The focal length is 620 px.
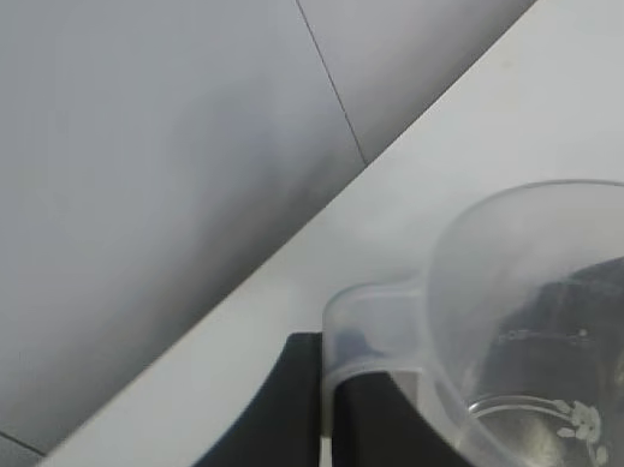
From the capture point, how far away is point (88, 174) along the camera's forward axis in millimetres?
423

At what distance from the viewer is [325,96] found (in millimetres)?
542

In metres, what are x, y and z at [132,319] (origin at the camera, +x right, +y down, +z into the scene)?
(-0.146, 0.071, 0.518)

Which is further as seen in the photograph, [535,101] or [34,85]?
[535,101]

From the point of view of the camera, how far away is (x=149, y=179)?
1.508 feet

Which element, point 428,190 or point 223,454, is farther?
point 428,190

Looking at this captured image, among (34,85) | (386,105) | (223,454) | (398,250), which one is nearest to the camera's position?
(223,454)

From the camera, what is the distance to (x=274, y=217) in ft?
1.889

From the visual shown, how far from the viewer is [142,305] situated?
518 mm

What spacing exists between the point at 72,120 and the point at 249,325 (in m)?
0.184

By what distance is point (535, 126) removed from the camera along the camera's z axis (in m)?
0.472

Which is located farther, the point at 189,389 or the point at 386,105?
the point at 386,105

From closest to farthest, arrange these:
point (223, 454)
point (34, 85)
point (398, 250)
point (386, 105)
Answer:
point (223, 454), point (34, 85), point (398, 250), point (386, 105)

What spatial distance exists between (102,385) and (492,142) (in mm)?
376

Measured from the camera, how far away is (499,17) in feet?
2.187

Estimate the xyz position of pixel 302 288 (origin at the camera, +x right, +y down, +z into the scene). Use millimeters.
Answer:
(-7, 41, 465)

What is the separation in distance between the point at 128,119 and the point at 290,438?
374mm

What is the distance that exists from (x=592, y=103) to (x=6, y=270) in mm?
431

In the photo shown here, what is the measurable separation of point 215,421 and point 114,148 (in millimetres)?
197

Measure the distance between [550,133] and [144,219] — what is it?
0.310 meters

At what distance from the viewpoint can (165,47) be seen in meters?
0.414

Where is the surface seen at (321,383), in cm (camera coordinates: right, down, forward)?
(0.2, 2.5, 10.4)

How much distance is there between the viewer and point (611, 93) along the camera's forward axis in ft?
1.534
